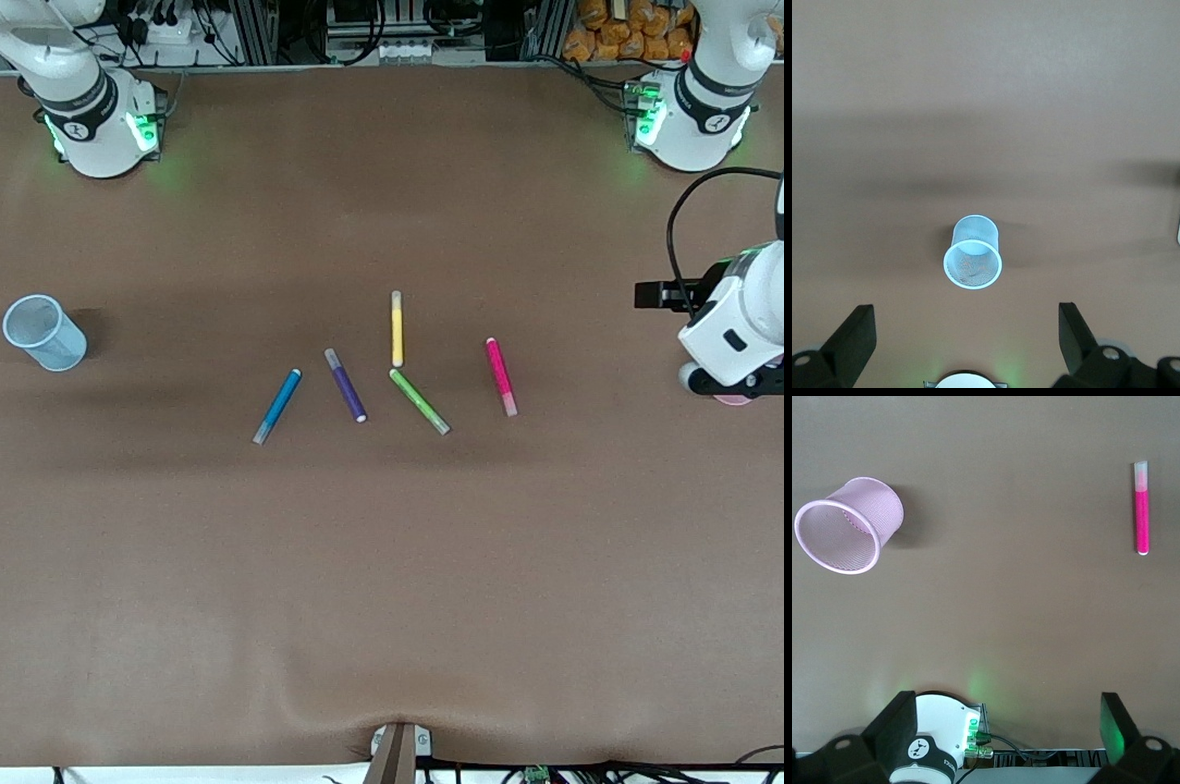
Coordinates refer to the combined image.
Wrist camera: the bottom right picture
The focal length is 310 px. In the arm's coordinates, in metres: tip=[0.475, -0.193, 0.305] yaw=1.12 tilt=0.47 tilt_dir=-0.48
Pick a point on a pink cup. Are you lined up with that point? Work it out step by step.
Pink cup: at (847, 525)
Going straight down, the gripper lands at: (1021, 516)
Error right in the image ≈ -0.236 m
Error up in the image ≈ -0.002 m
Image right, in the arm's axes = (cos(yaw), sin(yaw)) = (cos(1.12), sin(1.12)) = (0.436, 0.900)
Image up, in the arm's axes = (-sin(yaw), cos(yaw)) = (-0.900, 0.436)
Move = error right × image right + error up × image up = -0.236 × (0.436, 0.900) + (-0.002) × (-0.900, 0.436) = (-0.101, -0.213) m
Target = tip + move = (0.475, -0.193) + (-0.101, -0.213) = (0.374, -0.406) m
Length of the move = √((-0.101)² + (-0.213)²) = 0.236 m
Lined up (within 0.02 m)? 0.236 ≥ 0.02, so no
